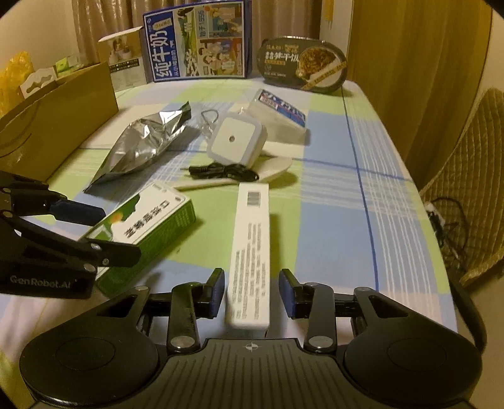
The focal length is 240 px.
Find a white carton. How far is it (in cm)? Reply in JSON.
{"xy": [247, 307], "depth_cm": 11.8}
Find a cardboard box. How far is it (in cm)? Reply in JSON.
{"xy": [154, 216], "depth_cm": 19.1}
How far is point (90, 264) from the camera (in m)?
0.106
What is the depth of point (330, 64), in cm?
41.9
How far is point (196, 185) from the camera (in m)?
0.261
